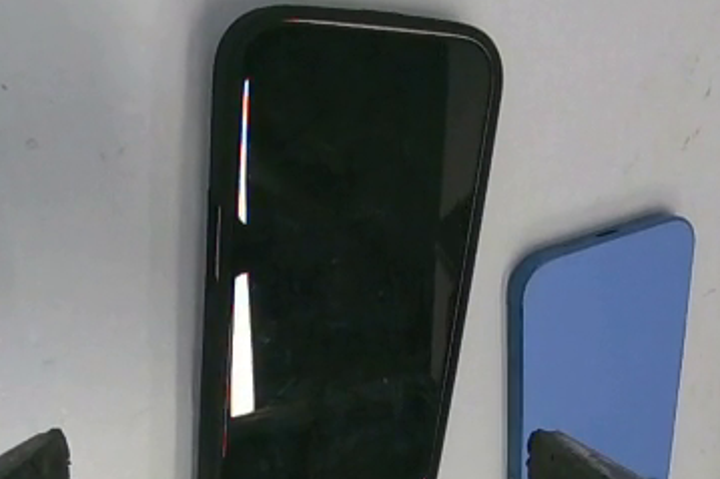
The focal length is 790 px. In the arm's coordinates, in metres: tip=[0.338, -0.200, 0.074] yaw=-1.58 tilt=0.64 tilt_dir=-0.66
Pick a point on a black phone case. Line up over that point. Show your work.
Black phone case: at (229, 57)
Where the gripper would land: (200, 345)
Offset right in the image ≈ 0.009 m
Offset up in the image ≈ 0.069 m
Image right, in the arm's axes = (cos(yaw), sin(yaw)) = (cos(-1.58), sin(-1.58)) = (-0.009, -1.000)
Image up, in the arm's axes = (-sin(yaw), cos(yaw)) = (1.000, -0.009)
Move = offset right × image right + offset up × image up = 0.009 × (-0.009, -1.000) + 0.069 × (1.000, -0.009) = (0.069, -0.010) m
Goal = tip + move = (0.338, -0.200) + (0.069, -0.010) = (0.407, -0.210) m
Distance to move = √(0.069² + (-0.010)²) = 0.070 m
Lined up already (within 0.02 m)? 0.070 ≥ 0.02, so no
